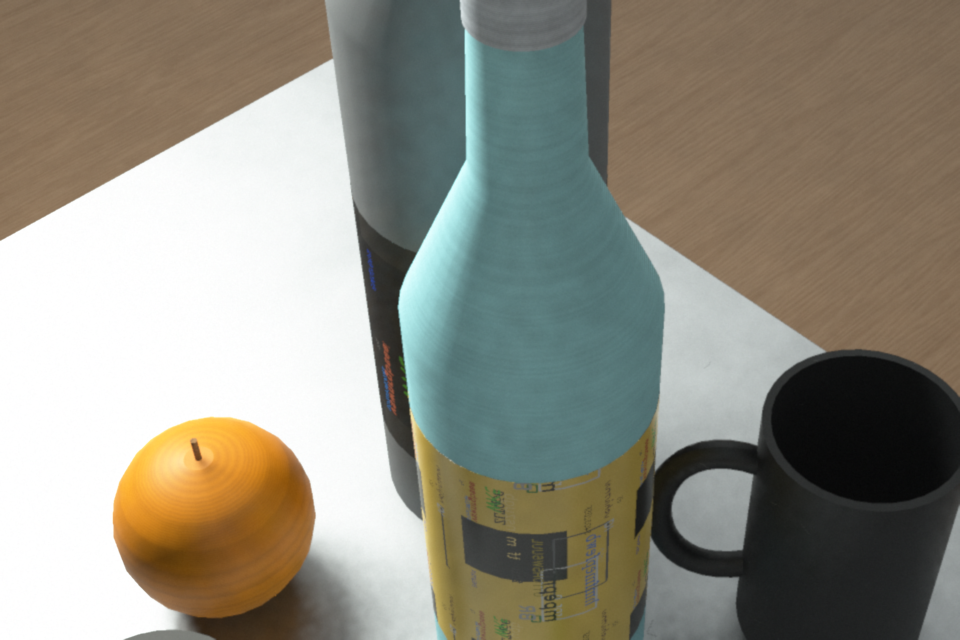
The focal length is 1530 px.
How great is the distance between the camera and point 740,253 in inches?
67.38

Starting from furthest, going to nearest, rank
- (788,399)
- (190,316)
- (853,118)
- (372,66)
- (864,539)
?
(853,118)
(190,316)
(788,399)
(864,539)
(372,66)

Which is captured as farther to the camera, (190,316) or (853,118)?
(853,118)

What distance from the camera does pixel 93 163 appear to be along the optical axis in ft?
6.13

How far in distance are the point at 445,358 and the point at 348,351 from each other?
269 millimetres

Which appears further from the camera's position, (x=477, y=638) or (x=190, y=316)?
(x=190, y=316)

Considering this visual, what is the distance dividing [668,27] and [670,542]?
60.73 inches

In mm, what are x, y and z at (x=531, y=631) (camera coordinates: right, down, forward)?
(17, 100, 493)

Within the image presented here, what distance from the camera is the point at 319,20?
205.4 cm

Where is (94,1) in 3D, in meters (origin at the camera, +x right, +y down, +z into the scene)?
(-0.532, -0.439, 2.107)

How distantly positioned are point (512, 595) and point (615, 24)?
5.317 feet

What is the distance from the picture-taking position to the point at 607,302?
407 mm

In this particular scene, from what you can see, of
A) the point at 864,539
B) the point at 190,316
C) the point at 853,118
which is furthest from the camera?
the point at 853,118

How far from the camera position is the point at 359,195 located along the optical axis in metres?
0.50

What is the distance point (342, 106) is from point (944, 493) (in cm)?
22.5

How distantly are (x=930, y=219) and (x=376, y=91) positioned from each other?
1392 mm

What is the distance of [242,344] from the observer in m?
0.69

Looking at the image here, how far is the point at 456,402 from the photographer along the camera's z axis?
0.42 m

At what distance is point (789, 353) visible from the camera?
2.189ft

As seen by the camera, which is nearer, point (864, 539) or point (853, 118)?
point (864, 539)

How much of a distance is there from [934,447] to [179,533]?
10.43 inches

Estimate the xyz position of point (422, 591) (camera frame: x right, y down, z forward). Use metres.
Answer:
(-0.022, 0.105, 0.590)

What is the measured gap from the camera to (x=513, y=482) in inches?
17.20
